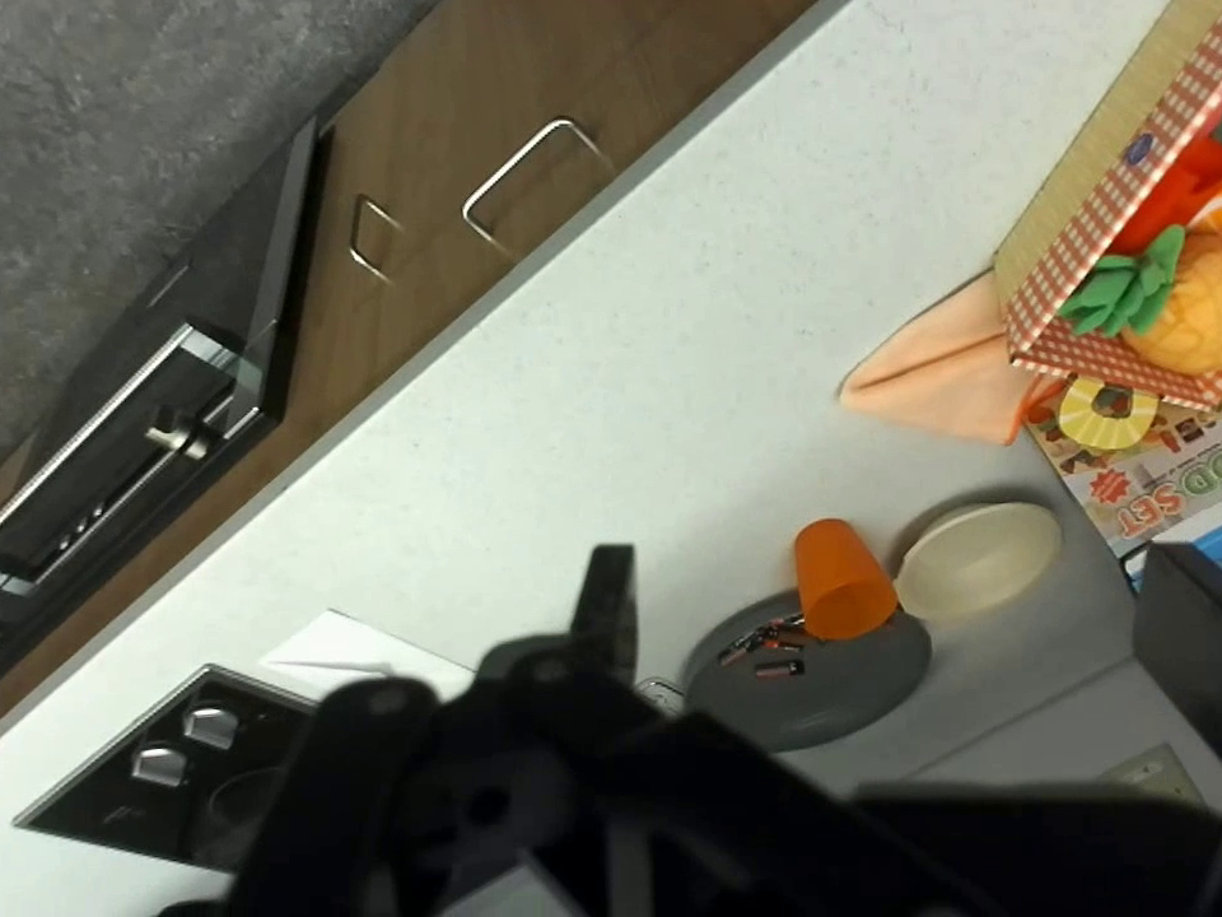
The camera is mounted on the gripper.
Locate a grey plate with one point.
(810, 701)
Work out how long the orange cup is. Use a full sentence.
In the real world, the longest dimension of the orange cup is about 4.2 in.
